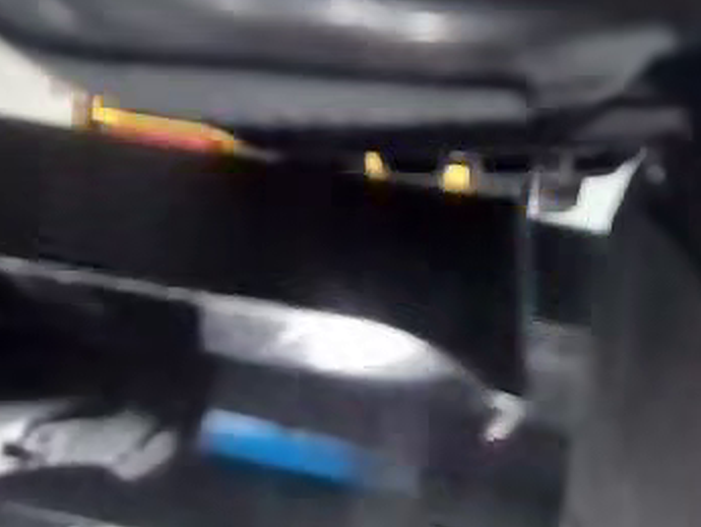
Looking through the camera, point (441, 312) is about 7.8 cm away.
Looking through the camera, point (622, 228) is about 5.7 cm away.
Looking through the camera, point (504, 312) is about 7.7 cm away.
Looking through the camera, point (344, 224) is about 8.8 cm away.
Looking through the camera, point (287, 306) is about 8.2 cm away.
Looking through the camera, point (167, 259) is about 8.5 cm away.
